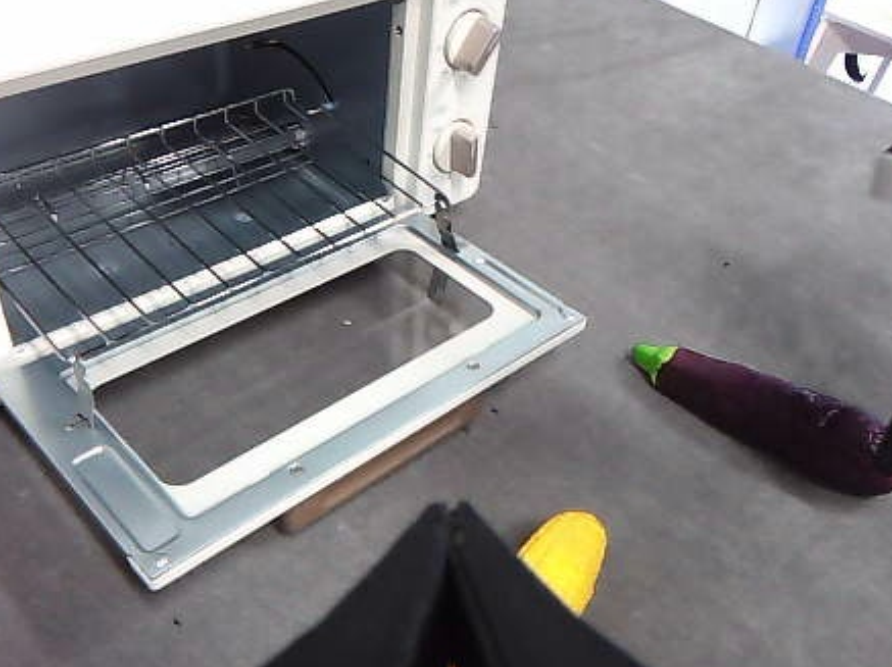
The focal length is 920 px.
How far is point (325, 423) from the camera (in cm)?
47.2
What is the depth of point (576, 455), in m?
0.534
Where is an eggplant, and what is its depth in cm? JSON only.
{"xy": [829, 439], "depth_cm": 51.6}
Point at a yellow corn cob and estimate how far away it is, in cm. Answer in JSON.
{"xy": [562, 551], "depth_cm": 43.3}
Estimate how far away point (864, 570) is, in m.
0.495
